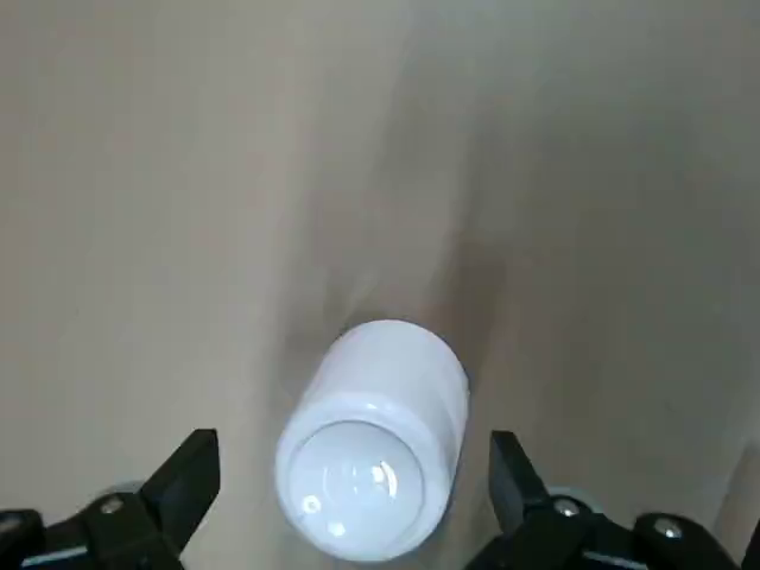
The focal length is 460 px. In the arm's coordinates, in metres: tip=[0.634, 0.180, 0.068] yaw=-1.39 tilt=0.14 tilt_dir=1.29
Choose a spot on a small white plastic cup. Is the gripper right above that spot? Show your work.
Small white plastic cup: at (371, 444)
Spot straight below the gripper: (357, 441)
Error right in the image ≈ 0.007 m
Error up in the image ≈ 0.006 m
Image right, in the arm's axes = (cos(yaw), sin(yaw)) = (cos(-1.39), sin(-1.39)) = (0.180, -0.984)
Image up, in the arm's axes = (-sin(yaw), cos(yaw)) = (0.984, 0.180)
Move = error right × image right + error up × image up = 0.007 × (0.180, -0.984) + 0.006 × (0.984, 0.180) = (0.007, -0.006) m
New position = tip + move = (0.634, 0.180) + (0.007, -0.006) = (0.641, 0.174) m
Distance to move = √(0.007² + (-0.006)²) = 0.009 m
Lined up (within 0.02 m)? 0.009 < 0.02, so yes
